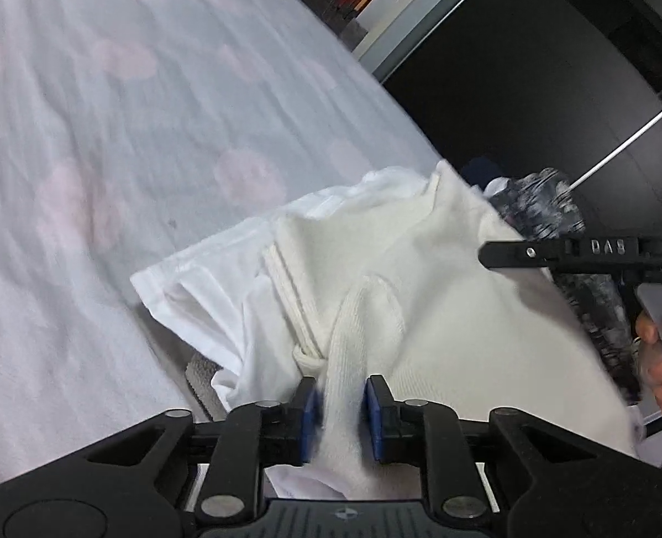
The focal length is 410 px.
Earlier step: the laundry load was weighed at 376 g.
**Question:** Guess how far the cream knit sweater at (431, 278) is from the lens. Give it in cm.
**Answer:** 22 cm

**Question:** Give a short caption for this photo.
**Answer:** Gripper over a pile of clothes

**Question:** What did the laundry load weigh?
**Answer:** 376 g

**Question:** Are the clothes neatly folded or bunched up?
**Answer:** Bunched up

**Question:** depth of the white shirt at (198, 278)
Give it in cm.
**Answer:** 17 cm

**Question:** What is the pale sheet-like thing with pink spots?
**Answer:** It looks like a bed sheet or similar fabric cover.

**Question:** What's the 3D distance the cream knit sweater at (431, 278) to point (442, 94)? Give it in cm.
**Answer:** 150 cm

